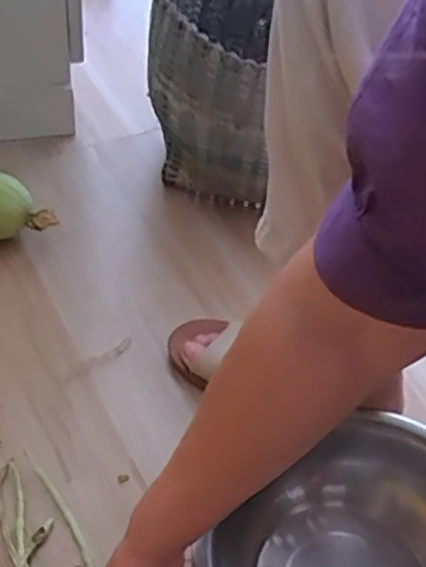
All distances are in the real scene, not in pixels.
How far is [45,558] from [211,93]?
1.645 ft

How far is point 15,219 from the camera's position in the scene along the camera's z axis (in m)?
0.784

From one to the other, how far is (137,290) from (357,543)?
376mm

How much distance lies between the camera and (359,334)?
14.92 inches

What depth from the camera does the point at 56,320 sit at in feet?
2.433

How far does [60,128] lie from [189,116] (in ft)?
0.892

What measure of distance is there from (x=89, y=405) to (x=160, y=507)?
0.262m

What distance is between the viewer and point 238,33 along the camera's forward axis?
99.8cm

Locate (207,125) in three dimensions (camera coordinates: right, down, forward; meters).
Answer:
(-0.010, -0.173, 0.773)

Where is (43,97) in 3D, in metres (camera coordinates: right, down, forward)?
(-0.234, -0.249, 0.921)

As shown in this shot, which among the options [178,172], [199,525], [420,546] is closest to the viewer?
[199,525]

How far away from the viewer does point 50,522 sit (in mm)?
573

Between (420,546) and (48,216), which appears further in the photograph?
(48,216)

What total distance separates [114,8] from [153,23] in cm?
60.0

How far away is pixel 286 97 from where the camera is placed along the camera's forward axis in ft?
1.594

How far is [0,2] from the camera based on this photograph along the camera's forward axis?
77.6 cm

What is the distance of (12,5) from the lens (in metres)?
0.796

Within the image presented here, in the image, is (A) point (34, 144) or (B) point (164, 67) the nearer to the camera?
(B) point (164, 67)

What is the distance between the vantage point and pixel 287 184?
0.530 metres

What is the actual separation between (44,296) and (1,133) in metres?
0.304

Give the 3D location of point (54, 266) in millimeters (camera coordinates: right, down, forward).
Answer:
(-194, -20, 797)

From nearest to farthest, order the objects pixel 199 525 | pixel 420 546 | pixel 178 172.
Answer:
pixel 199 525
pixel 420 546
pixel 178 172
